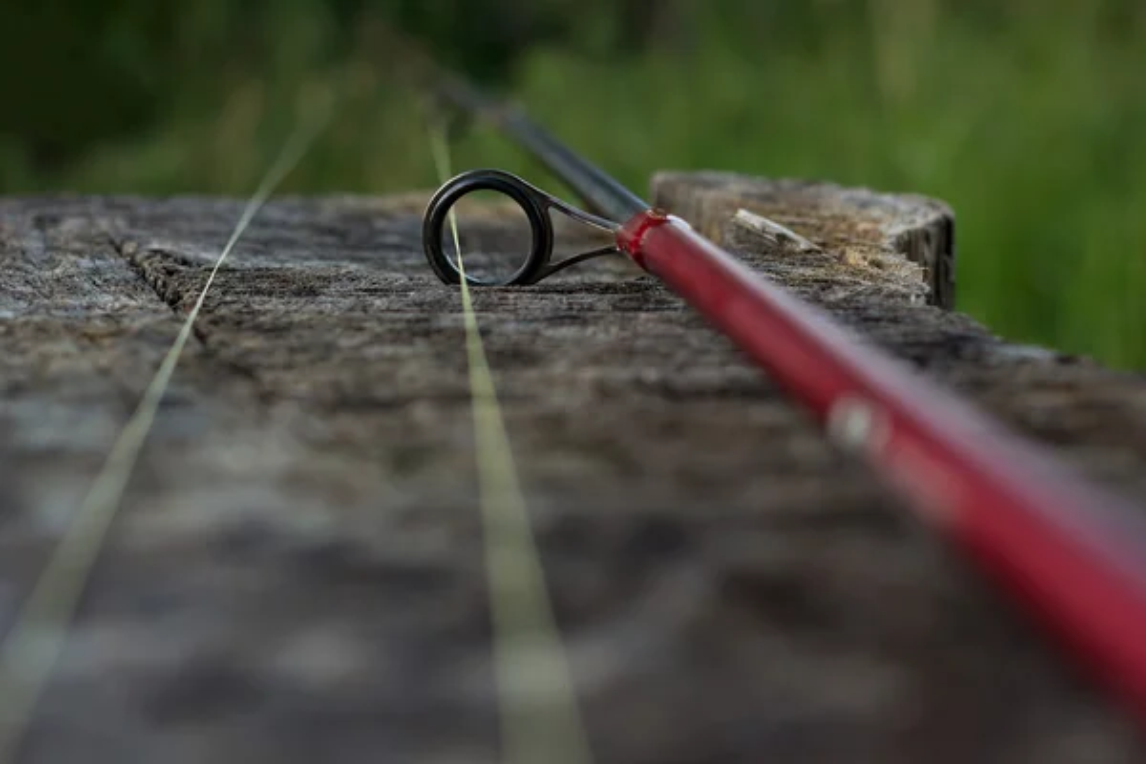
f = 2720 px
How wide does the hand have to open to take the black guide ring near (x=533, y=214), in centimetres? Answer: About 2.3 centimeters across.
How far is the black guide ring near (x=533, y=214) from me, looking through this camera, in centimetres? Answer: It's roughly 56.4 centimeters from the lens.
